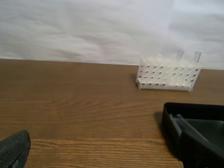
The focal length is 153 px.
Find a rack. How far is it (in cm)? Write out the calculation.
Pixel: (168, 73)
Edges: (137, 74), (198, 74)
Size in the image = 198 − 137 = 61 px
Actual size ≈ 18.8 cm
Depth = focal length × actual size / size in the image = 153 × 18.8 / 61 = 47.2 cm
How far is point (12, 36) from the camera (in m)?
0.573
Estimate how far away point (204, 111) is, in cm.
36.7
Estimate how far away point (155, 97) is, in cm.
45.3
